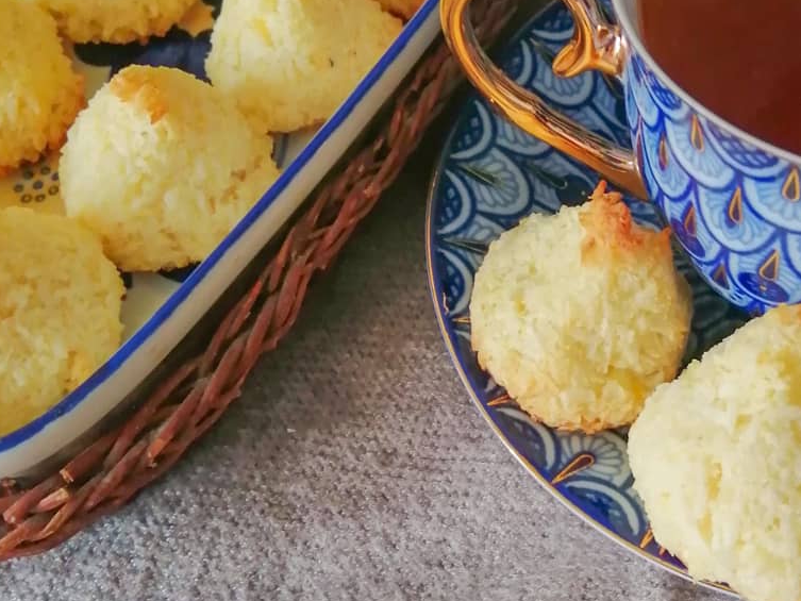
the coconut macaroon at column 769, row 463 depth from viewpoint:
11 inches
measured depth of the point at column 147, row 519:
12 inches
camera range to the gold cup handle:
12 inches
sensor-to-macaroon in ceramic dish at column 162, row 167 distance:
12 inches
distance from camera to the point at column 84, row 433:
11 inches
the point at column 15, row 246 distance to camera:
12 inches
